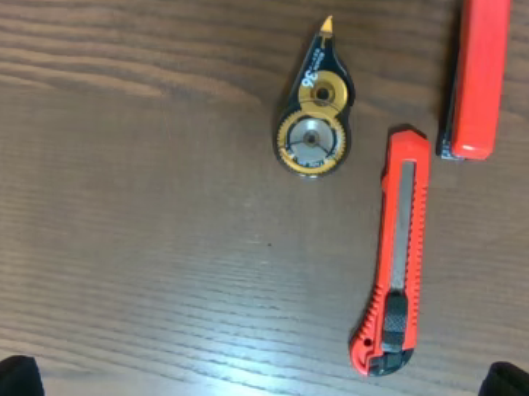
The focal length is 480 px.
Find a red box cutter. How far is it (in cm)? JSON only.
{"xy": [385, 335], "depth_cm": 28.2}
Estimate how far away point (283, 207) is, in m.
0.298
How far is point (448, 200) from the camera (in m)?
0.290
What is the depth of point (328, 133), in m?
0.283
